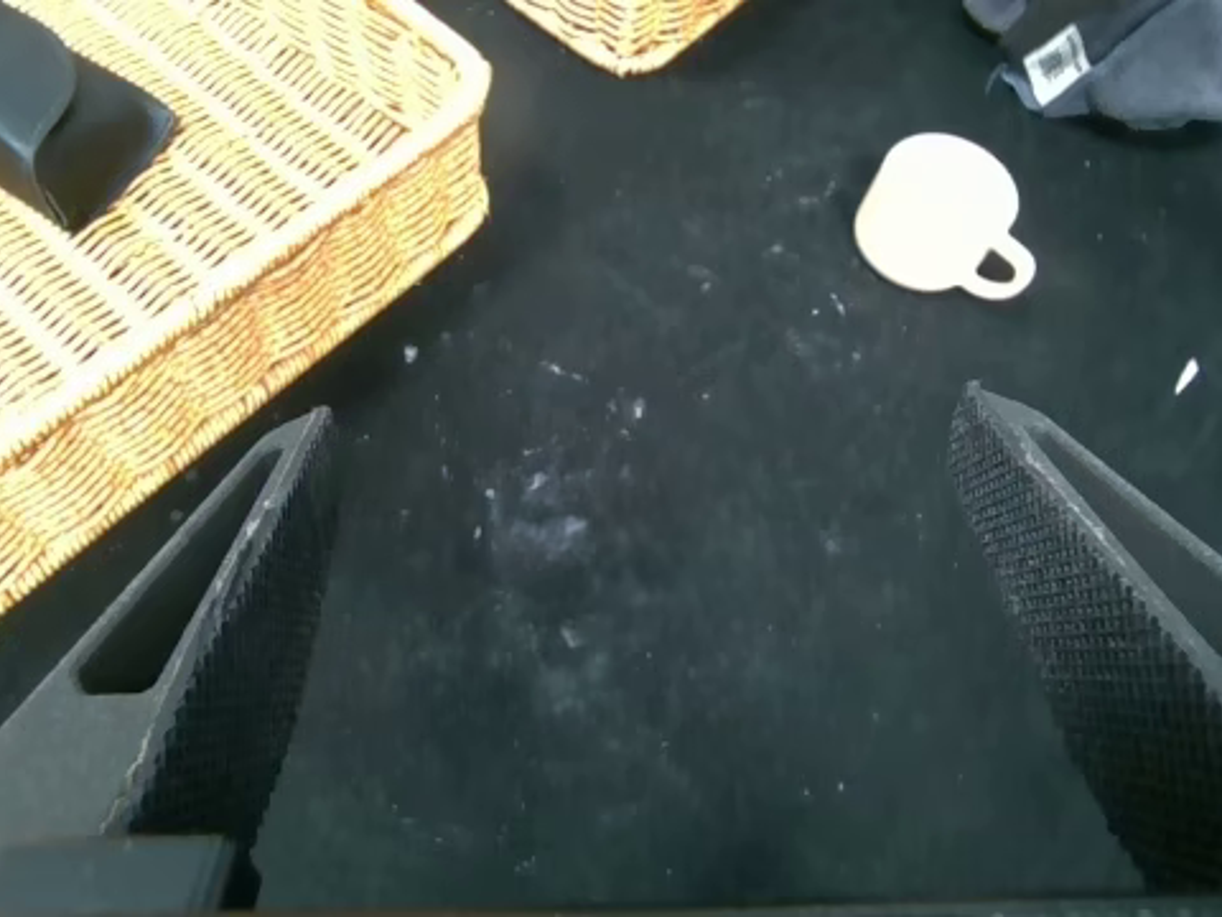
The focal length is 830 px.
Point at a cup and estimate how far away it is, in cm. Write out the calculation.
Position in the image: (933, 210)
Edge pixels: (860, 204), (1015, 221)
Span in pixels = sqrt((1015 - 860)^2 + (221 - 204)^2) = 156 px
Actual span: about 6.0 cm
Distance from the camera = focal length * actual span / span in pixels = 830 * 6.0 / 156 = 31.9 cm
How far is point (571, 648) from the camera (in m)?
0.277
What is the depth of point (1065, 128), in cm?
39.9
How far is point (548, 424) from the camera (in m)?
0.312
